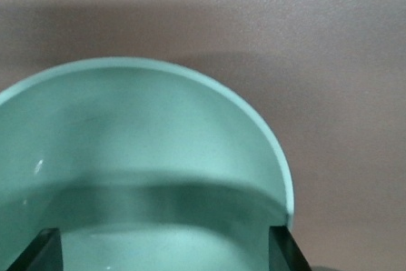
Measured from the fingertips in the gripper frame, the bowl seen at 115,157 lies 1.0 inches to the left, 1.2 inches up and 0.6 inches forward.
